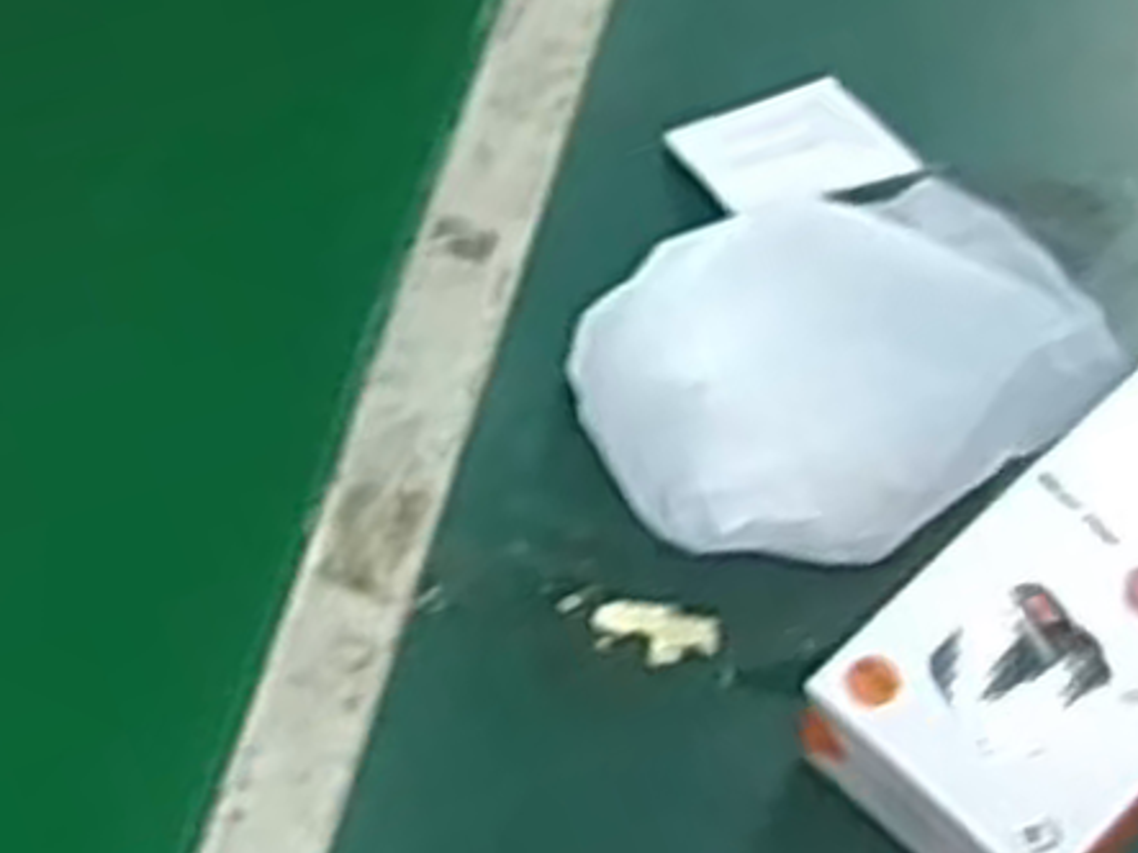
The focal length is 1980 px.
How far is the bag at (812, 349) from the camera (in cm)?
68.5
